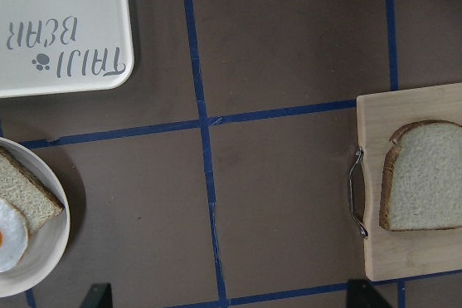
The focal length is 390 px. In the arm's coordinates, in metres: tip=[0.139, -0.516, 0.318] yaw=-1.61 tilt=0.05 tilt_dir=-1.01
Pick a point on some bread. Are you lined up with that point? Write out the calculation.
Bread: at (422, 169)
Spot straight below the gripper: (199, 176)
Error right in the image ≈ 0.266 m
Error up in the image ≈ 0.002 m
Image right, in the arm's axes = (cos(yaw), sin(yaw)) = (cos(-1.61), sin(-1.61)) = (-0.039, -0.999)
Image up, in the arm's axes = (-sin(yaw), cos(yaw)) = (0.999, -0.039)
Move = error right × image right + error up × image up = 0.266 × (-0.039, -0.999) + 0.002 × (0.999, -0.039) = (-0.008, -0.266) m
Goal = tip + move = (0.139, -0.516) + (-0.008, -0.266) = (0.131, -0.782) m
Length of the move = √((-0.008)² + (-0.266)²) = 0.266 m
Lined up (within 0.02 m)? 0.266 ≥ 0.02, so no
